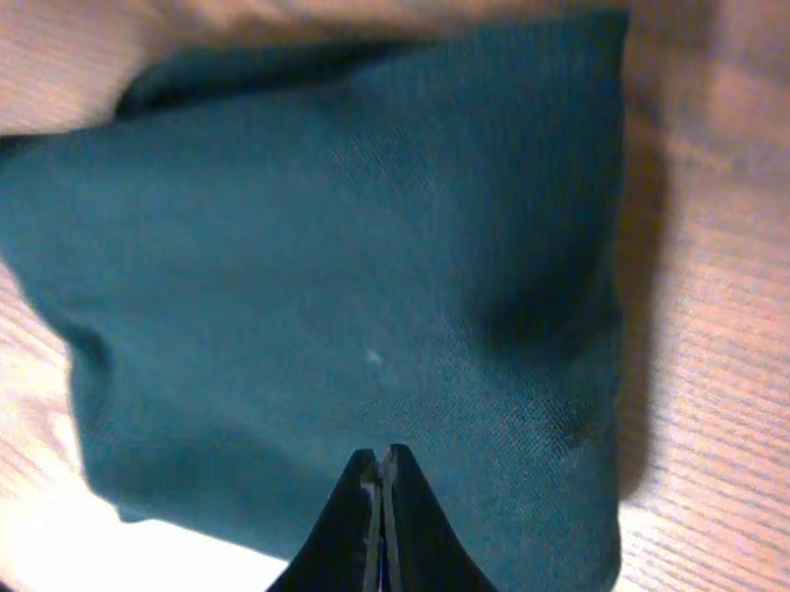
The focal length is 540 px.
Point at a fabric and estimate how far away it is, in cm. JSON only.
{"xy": [303, 249], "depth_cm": 16.4}
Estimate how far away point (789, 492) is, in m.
0.158
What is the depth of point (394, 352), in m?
0.164
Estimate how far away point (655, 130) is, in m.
0.147
